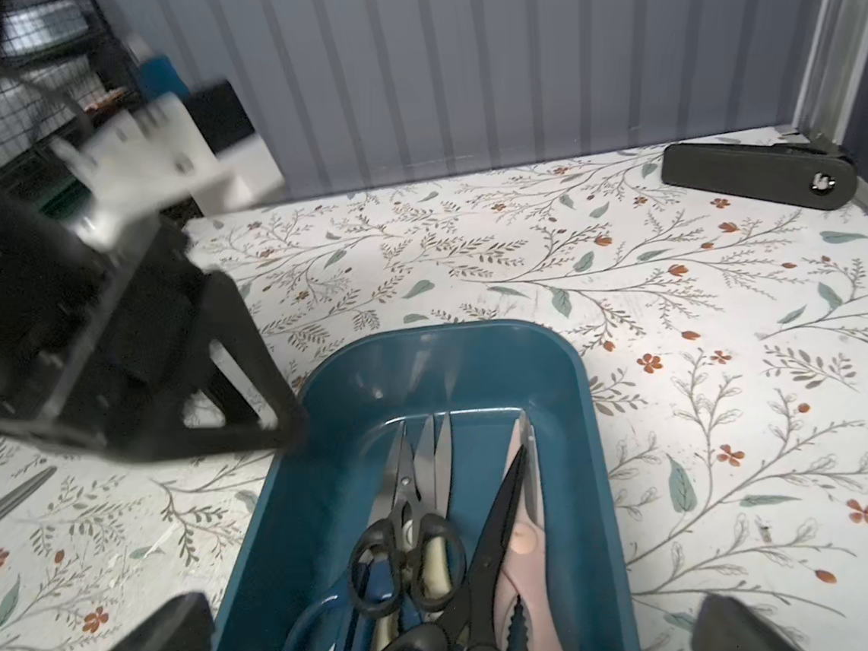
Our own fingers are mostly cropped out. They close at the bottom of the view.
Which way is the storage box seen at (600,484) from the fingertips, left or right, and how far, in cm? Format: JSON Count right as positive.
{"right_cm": 6.1}
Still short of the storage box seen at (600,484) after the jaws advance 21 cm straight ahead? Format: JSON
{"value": false}
